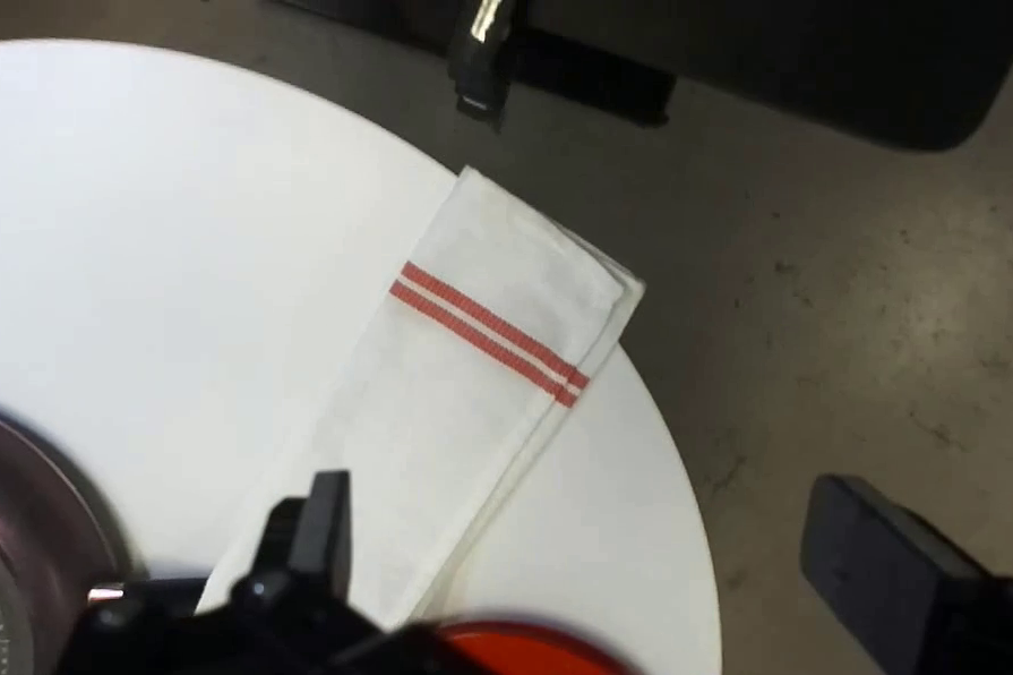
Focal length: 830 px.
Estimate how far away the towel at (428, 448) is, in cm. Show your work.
True span ≈ 13.7 cm
Opposite edges: (335, 386), (502, 499)
Span in pixels = √((502 - 335)² + (499 - 386)²) = 202 px
Depth = focal length × true span / span in pixels = 830 × 13.7 / 202 = 56.3 cm
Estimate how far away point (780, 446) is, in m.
1.304
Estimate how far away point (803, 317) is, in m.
1.257
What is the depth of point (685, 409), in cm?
130.3
